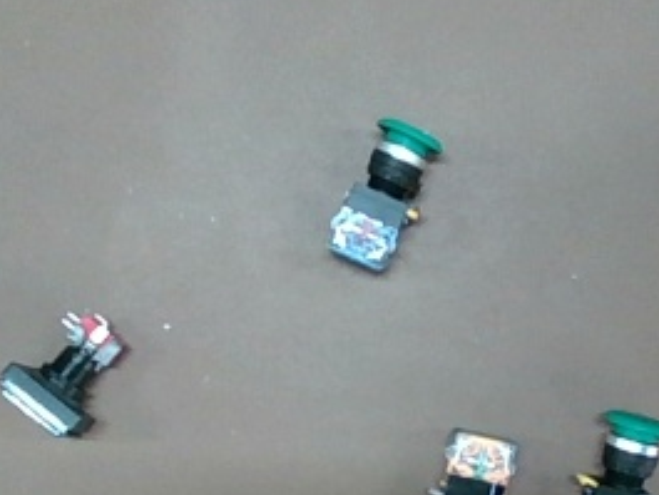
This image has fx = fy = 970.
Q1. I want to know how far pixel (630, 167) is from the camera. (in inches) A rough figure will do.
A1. 21 in

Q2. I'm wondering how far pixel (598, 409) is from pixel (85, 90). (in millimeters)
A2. 339 mm

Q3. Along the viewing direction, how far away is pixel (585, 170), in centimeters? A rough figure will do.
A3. 54 cm

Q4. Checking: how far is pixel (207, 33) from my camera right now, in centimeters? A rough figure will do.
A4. 56 cm

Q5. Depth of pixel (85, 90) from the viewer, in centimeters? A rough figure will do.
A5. 56 cm

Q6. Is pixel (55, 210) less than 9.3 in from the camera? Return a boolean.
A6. false

